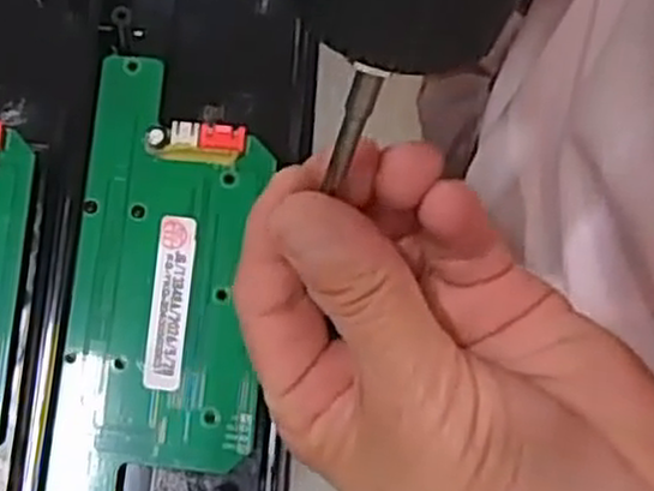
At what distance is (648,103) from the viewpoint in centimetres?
20.0

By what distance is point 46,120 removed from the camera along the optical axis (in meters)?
0.266

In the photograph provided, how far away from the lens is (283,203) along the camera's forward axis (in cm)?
17.3

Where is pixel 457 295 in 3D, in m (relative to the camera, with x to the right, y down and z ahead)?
(0.027, 0.011, 0.214)

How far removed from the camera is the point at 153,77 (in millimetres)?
262

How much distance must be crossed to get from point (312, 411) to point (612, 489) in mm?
61

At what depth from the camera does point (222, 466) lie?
238 millimetres

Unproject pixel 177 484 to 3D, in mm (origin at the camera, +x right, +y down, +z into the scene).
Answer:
(-42, 66, 244)

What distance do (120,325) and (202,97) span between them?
0.246 feet

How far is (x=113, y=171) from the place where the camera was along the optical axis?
0.830 ft

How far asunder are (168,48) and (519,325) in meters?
0.132

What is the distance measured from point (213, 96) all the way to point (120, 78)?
1.14 inches

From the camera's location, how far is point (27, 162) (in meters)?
0.250

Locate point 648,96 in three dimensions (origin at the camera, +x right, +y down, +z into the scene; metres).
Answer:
(0.063, -0.031, 0.200)

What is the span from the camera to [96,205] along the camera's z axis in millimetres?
249

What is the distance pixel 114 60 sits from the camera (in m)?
0.260
